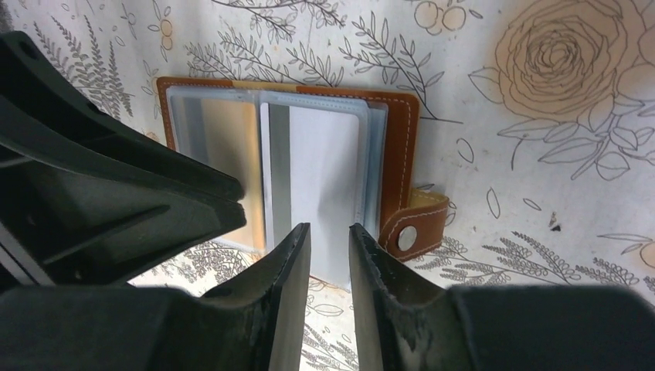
Query: Which would the camera see as farther away: the spot at pixel x=170, y=42 or the spot at pixel x=61, y=153?
Result: The farther one is the spot at pixel x=170, y=42.
Query: Which would the camera see as farther away: the spot at pixel x=496, y=41 or the spot at pixel x=451, y=258?
Result: The farther one is the spot at pixel x=451, y=258.
Query: Which would the camera see as farther away: the spot at pixel x=288, y=194 or the spot at pixel x=432, y=291?
Result: The farther one is the spot at pixel x=288, y=194.
Query: The spot at pixel x=278, y=219 — depth? (in inches) Roughly is fine.
Result: 7 inches.
Query: Between the spot at pixel x=432, y=291 and the spot at pixel x=278, y=219, how far is it? (in inches) Roughly is fine.
Result: Roughly 5 inches.
